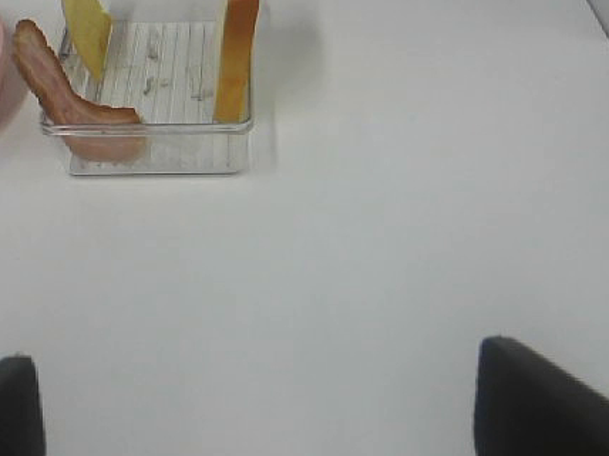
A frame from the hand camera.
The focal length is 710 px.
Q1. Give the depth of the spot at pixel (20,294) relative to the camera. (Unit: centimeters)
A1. I'd say 40.6 cm.

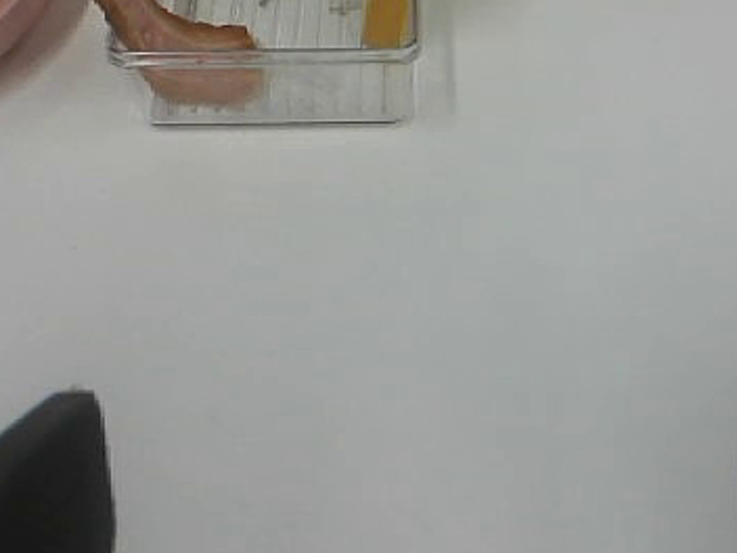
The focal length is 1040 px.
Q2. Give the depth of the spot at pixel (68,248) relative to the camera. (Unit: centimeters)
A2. I'd say 44.0 cm.

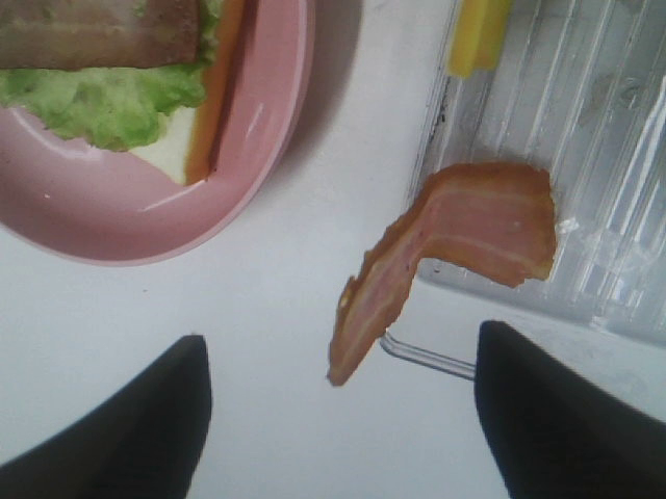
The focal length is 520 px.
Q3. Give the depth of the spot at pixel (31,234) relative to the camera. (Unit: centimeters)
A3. I'd say 24.8 cm.

